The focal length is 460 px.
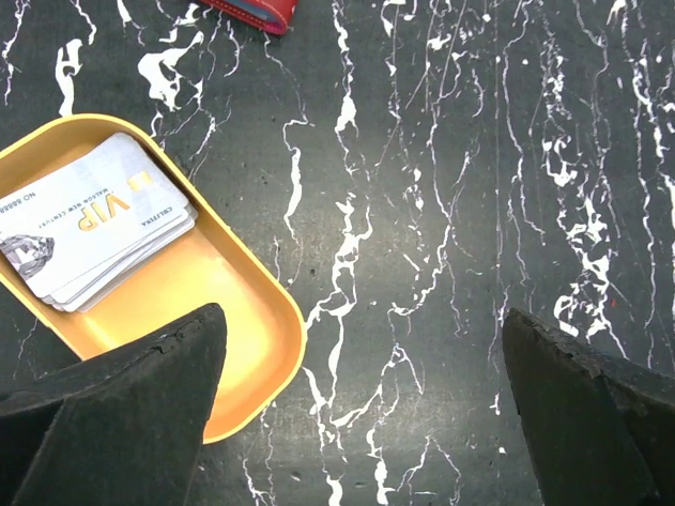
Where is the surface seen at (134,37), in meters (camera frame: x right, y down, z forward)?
(-0.131, -0.139, 0.307)

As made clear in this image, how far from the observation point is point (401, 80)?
35.0 cm

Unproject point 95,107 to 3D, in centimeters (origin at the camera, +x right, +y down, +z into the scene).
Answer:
(-15.0, -9.0, 29.7)

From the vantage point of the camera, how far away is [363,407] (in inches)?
12.53

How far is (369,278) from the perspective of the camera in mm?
328

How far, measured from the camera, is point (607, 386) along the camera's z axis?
0.080m

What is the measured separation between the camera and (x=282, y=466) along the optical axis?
0.302 meters

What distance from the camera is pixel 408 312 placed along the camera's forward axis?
1.092 ft

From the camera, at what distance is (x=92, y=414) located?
80 mm

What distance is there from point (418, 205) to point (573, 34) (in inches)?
8.87

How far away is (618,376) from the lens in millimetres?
83

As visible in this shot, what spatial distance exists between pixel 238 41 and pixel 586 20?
311 mm

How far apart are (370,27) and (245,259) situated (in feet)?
0.672

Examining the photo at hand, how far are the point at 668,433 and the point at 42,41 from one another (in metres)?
0.360

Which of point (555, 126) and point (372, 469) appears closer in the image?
point (372, 469)

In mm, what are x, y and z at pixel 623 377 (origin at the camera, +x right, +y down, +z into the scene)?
(53, 23, 82)

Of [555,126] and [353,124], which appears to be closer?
[353,124]

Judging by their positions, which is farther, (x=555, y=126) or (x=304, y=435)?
(x=555, y=126)

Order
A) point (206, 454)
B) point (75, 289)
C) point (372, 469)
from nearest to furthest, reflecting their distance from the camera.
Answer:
point (75, 289) → point (206, 454) → point (372, 469)

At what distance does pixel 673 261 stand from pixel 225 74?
1.350 feet

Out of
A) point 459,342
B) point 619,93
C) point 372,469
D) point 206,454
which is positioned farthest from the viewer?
point 619,93

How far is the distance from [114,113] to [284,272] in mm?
145

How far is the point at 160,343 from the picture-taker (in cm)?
10.7
